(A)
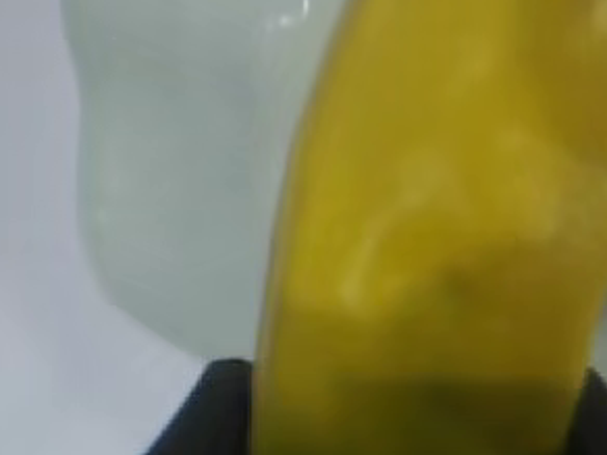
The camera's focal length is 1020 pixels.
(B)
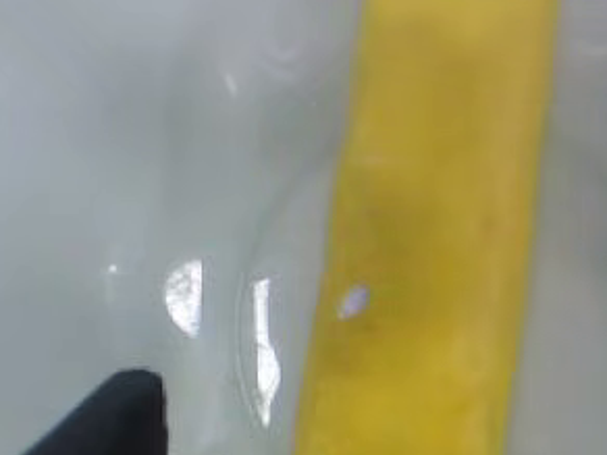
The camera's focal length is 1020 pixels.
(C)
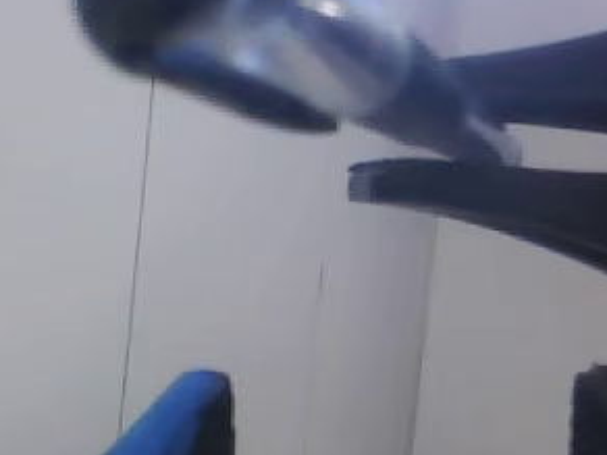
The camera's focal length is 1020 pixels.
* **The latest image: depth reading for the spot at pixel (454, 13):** 1941 mm
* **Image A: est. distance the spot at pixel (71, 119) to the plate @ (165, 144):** 59 mm
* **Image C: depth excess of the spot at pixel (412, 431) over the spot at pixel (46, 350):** 691 mm
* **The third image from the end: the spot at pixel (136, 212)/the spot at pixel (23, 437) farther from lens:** the spot at pixel (23, 437)
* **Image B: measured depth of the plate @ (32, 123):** 194 mm
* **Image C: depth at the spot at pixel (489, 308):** 1982 mm
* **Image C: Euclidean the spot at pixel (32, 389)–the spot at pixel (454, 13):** 1058 mm
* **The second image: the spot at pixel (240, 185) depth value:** 207 mm
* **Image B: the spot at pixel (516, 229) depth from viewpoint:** 173 mm
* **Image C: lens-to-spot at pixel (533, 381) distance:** 1946 mm
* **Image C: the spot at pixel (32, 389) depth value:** 1368 mm
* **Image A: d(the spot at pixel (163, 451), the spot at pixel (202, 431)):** 4 mm
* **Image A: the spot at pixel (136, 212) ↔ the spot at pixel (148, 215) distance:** 3 mm
